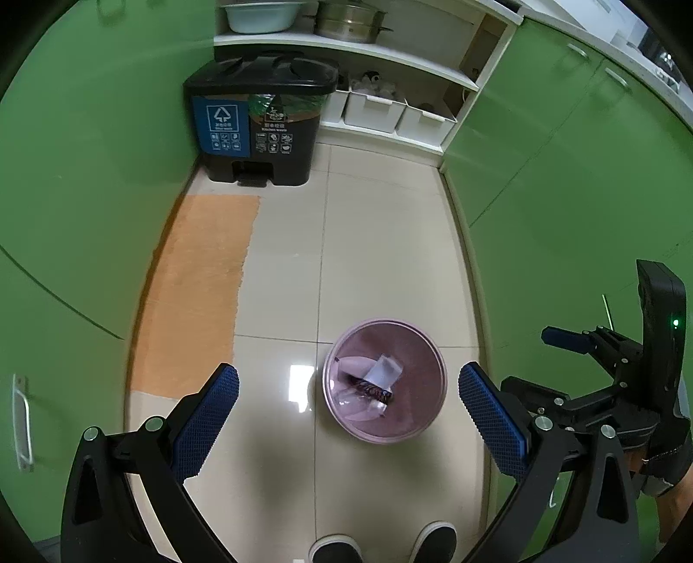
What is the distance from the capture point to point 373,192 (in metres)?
0.866

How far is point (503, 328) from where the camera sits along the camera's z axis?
0.605m

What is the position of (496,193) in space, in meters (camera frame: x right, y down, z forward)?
(0.426, -0.287, 0.651)

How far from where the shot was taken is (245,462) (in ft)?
1.530

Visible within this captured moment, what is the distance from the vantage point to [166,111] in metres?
0.425

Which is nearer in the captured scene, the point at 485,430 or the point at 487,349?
the point at 485,430

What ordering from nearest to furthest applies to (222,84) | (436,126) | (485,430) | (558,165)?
(485,430) → (558,165) → (222,84) → (436,126)

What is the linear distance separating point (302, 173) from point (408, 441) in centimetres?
82.1

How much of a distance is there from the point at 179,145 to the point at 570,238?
100.5 centimetres

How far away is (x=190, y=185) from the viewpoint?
729 millimetres

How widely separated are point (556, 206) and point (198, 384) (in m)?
0.900

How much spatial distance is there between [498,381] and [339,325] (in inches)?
17.48

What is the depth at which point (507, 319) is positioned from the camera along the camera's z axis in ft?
1.944

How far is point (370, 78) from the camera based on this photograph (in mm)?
819

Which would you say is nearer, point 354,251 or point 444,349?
point 444,349

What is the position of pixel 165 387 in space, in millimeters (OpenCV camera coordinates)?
(-433, 223, 488)

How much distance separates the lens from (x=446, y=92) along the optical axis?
2.906 ft
